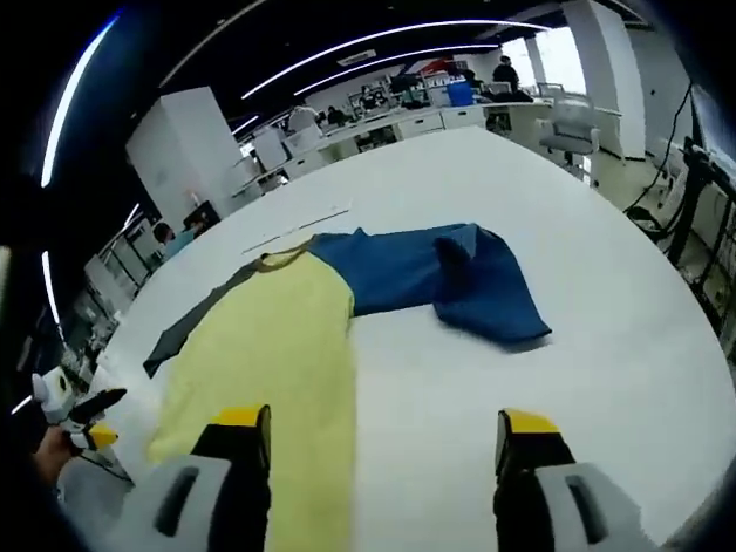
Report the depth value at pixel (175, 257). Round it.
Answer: Seen from the camera, pixel (175, 257) lies at a depth of 120 cm.
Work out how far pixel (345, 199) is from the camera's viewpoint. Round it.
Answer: The photo places pixel (345, 199) at a depth of 55 cm.
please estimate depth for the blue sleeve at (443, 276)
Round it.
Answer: From the lens, the blue sleeve at (443, 276) is about 24 cm away.
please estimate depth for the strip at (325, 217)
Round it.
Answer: The strip at (325, 217) has a depth from the camera of 50 cm.
